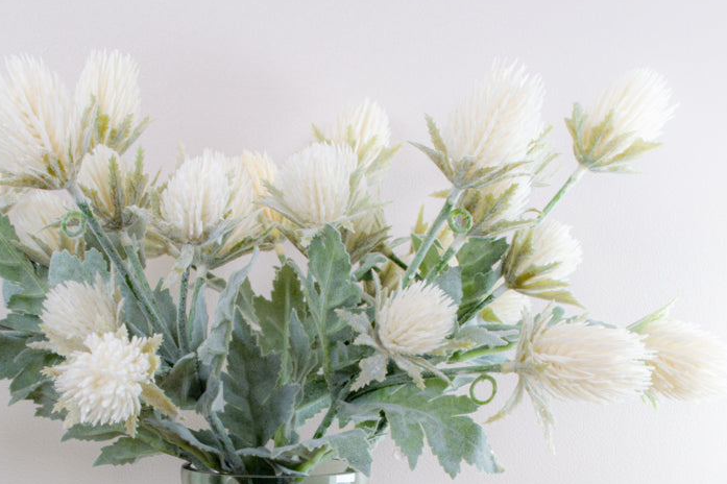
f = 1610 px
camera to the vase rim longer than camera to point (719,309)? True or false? False
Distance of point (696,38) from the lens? 88.1 centimeters
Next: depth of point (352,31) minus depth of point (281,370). 17.6 centimeters
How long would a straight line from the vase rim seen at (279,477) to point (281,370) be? 4.7 centimeters
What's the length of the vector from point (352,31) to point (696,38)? 18.9 centimeters
